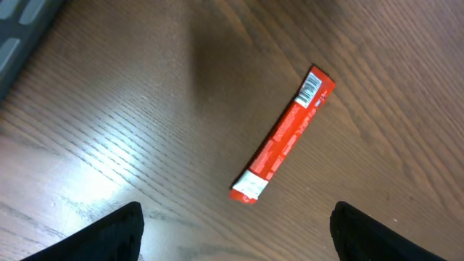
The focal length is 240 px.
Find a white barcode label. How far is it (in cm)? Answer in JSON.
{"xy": [312, 84], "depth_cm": 23.3}
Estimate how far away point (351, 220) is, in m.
0.079
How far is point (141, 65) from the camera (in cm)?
20.5
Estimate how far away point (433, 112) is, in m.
0.283
